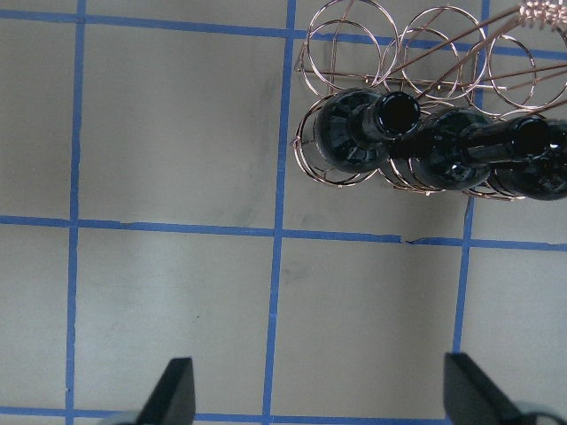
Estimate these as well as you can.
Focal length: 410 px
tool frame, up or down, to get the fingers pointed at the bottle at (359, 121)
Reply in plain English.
It's up.
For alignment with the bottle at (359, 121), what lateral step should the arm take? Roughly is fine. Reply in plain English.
It comes to 4 centimeters to the right.
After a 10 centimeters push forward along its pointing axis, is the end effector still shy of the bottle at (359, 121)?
Yes
